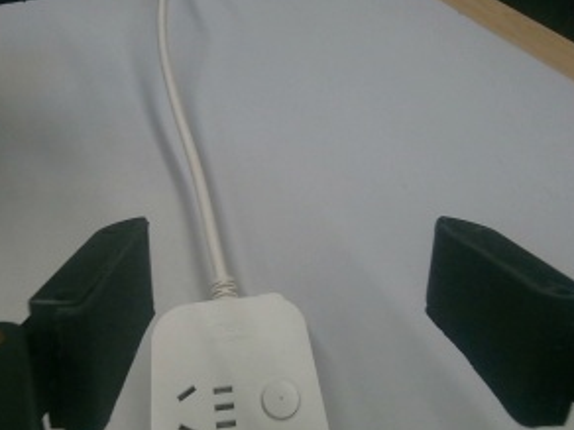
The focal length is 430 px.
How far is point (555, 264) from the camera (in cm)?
25.3
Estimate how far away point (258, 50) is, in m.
0.38
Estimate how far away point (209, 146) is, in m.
0.30
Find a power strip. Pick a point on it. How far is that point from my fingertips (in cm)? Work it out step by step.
Where the fingertips would meet: pixel (278, 242), depth ≈ 11.2 cm
Power strip: pixel (242, 385), depth ≈ 17.2 cm
Ahead = object depth - fingertip depth = 17.2 - 11.2 = 6.0 cm
Right of the fingertips ≈ -1.0 cm
Down from the fingertips ≈ 6.1 cm
Distance = √(ahead² + right² + down²) = √(6.0² + (-1.0)² + 6.1²) = 8.6 cm
